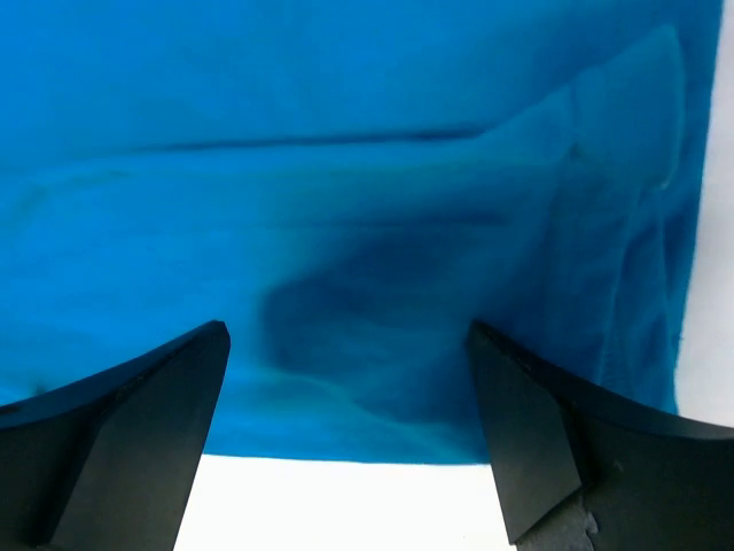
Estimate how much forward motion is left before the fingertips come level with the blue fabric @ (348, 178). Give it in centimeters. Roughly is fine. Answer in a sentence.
Only counting the approach direction, the blue fabric @ (348, 178) is forward of the fingertip plane by 3 centimeters.
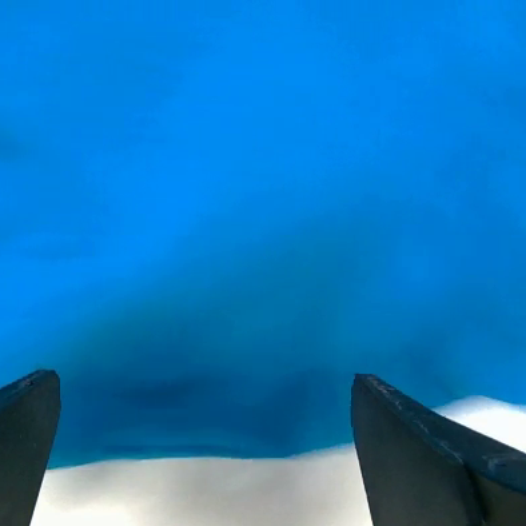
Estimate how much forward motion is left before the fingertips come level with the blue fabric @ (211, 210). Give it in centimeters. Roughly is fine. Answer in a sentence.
Only counting the approach direction, the blue fabric @ (211, 210) is forward of the fingertip plane by 8 centimeters.
